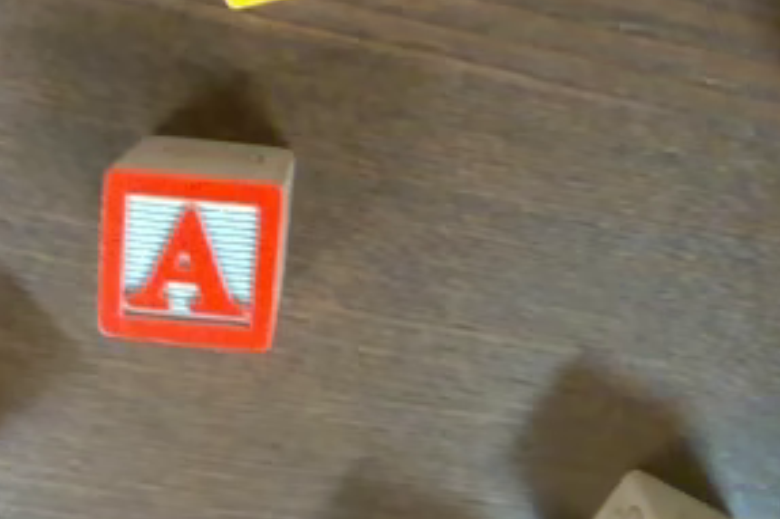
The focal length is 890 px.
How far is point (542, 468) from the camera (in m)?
0.19
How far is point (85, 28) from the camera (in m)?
0.17
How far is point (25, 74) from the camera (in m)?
0.17
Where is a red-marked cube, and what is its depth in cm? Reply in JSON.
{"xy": [199, 191], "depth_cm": 14.7}
